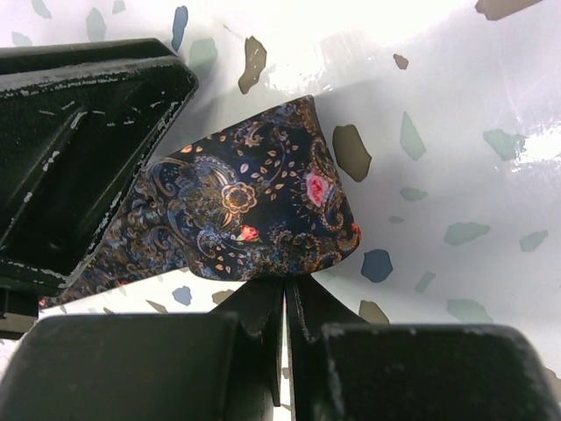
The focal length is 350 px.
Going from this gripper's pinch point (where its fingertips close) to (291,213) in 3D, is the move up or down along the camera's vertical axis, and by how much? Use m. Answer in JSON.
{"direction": "up", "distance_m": 0.019}

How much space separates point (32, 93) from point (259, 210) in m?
0.069

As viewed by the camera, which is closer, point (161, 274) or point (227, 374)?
point (227, 374)

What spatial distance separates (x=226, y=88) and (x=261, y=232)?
0.067 m

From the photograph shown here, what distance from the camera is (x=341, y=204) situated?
10.1 cm

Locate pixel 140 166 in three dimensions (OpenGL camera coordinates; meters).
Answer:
(-0.050, 0.017, -0.117)

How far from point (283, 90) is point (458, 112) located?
0.188ft

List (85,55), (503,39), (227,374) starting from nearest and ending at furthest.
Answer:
1. (227,374)
2. (503,39)
3. (85,55)

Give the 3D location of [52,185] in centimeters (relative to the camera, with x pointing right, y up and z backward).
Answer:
(-7.3, 0.9, -10.5)

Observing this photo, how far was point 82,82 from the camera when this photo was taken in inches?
3.83

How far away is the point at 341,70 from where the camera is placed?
0.360 ft

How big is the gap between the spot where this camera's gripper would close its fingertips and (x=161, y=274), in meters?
0.092

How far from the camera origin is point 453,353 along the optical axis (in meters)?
0.032

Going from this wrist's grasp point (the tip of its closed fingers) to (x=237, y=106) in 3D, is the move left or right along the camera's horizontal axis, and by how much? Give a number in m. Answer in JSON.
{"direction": "left", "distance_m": 0.018}

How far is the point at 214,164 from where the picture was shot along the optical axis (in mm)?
92

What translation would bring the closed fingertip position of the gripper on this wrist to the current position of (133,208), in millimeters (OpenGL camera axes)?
(-77, 22, -25)

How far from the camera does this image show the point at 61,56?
0.105 m

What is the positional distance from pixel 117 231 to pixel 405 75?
0.159 metres

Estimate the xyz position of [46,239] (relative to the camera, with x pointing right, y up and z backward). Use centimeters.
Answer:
(-7.9, -0.8, -11.2)

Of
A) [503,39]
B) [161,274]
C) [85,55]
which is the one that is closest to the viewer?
[503,39]

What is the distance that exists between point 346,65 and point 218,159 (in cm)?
5.2

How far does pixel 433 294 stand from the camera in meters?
0.129

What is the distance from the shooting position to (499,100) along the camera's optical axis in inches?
3.71

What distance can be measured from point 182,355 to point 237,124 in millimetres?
70

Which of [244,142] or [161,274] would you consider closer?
[244,142]

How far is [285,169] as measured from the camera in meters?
0.092
